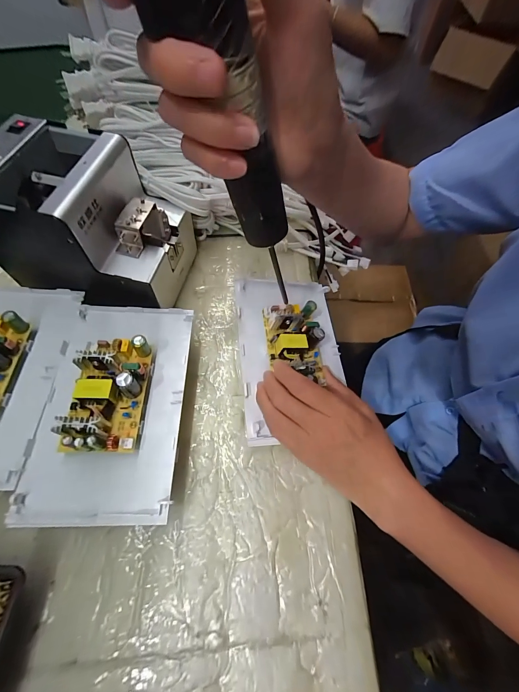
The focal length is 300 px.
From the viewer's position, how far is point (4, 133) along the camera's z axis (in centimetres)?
28.4

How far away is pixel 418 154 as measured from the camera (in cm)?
183.5

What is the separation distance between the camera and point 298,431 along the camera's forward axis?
0.264 metres

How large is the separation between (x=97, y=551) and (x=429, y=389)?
1.392ft

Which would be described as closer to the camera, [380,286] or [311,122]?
[311,122]

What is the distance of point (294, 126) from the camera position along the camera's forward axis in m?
0.180

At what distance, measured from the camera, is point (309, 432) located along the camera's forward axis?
25.9 centimetres

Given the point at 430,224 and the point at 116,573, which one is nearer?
the point at 116,573

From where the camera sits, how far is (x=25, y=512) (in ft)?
0.741

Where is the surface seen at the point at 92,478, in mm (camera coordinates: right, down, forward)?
(-137, 108, 244)

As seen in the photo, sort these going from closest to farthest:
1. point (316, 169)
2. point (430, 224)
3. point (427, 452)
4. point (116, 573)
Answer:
point (316, 169) → point (116, 573) → point (430, 224) → point (427, 452)

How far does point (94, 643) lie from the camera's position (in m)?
0.228

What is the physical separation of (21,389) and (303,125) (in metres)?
0.313

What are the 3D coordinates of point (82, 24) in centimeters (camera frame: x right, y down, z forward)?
(-40.2, -73.1, 67.7)

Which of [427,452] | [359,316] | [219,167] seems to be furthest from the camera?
[359,316]

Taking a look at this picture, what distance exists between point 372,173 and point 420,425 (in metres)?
0.326

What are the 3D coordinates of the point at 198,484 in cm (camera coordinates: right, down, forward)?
(-5.8, 13.1, 28.2)

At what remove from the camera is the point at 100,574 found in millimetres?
247

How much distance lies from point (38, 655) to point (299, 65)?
430 mm

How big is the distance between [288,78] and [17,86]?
102.1 cm

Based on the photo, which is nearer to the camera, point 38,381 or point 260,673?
point 260,673

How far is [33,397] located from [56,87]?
3.116 feet

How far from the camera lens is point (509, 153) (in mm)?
247
